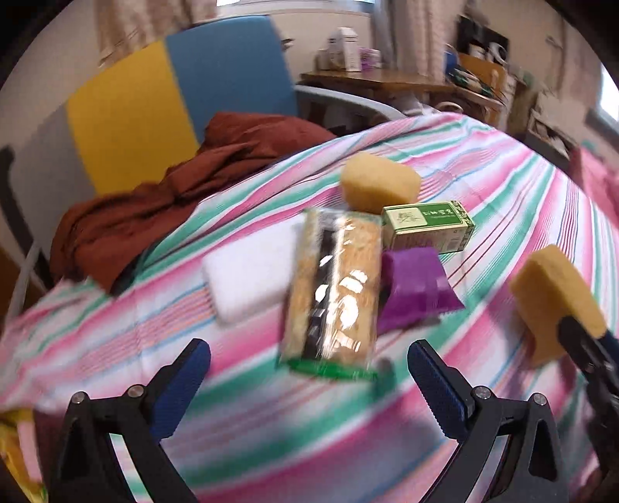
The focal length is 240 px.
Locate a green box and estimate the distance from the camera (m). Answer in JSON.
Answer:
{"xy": [428, 226], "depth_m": 0.148}

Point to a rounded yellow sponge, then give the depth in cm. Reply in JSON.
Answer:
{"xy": [379, 186], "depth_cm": 17.6}

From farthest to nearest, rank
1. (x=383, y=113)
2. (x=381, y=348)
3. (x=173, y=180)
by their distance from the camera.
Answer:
1. (x=383, y=113)
2. (x=173, y=180)
3. (x=381, y=348)

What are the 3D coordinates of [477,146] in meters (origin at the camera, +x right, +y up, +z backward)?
(0.288, 0.211, -0.283)

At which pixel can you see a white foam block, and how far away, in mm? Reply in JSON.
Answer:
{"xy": [252, 275], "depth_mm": 153}

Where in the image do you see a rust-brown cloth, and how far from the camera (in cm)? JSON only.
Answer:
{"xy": [174, 197], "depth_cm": 22.1}

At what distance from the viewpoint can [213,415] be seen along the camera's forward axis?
0.113 meters

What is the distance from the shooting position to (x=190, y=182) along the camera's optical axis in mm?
214

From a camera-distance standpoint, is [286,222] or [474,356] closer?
[474,356]

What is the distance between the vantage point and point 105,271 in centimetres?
15.8

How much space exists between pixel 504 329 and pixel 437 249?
82 mm

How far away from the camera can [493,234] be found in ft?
0.568

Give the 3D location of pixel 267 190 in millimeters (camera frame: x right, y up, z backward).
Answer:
(-41, 80, -228)

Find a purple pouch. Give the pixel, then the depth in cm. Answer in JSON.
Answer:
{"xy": [416, 286], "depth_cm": 12.4}

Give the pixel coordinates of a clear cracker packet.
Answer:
(335, 286)

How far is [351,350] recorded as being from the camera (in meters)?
0.118

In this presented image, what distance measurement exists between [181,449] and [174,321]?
93 millimetres

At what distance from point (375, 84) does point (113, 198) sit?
30.61 inches

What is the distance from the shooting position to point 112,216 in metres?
0.182

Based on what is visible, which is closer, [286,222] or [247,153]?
[286,222]

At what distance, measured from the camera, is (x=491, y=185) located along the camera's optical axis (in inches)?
8.56

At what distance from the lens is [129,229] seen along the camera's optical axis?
18.8cm

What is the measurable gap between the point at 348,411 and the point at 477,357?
0.293ft
